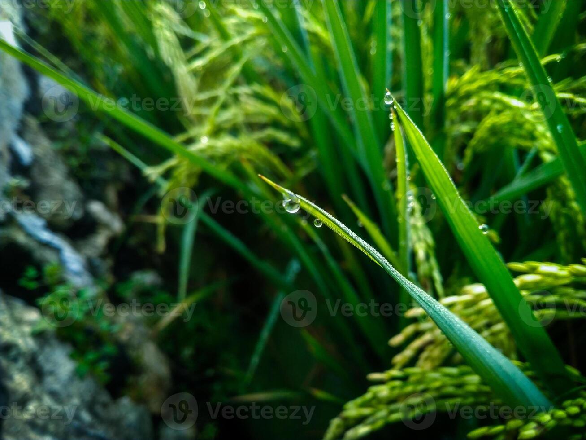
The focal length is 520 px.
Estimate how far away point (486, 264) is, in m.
0.20
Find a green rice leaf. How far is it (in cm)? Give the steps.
Location: (488, 264)
Edge pixels: (398, 107), (562, 388)
Span in pixels = √((562 - 398)² + (388 - 107)²) = 325 px
True span ≈ 12.7 cm
Distance = focal length × true span / span in pixels = 520 × 12.7 / 325 = 20.3 cm
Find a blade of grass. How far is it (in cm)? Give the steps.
Location: (162, 142)
Edge pixels: (0, 38), (326, 285)
Span in pixels = √((326 - 0)² + (285 - 38)²) = 409 px
True span ≈ 22.5 cm
Distance = focal length × true span / span in pixels = 520 × 22.5 / 409 = 28.6 cm
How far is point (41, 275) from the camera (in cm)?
33.7
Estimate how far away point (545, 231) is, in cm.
29.4
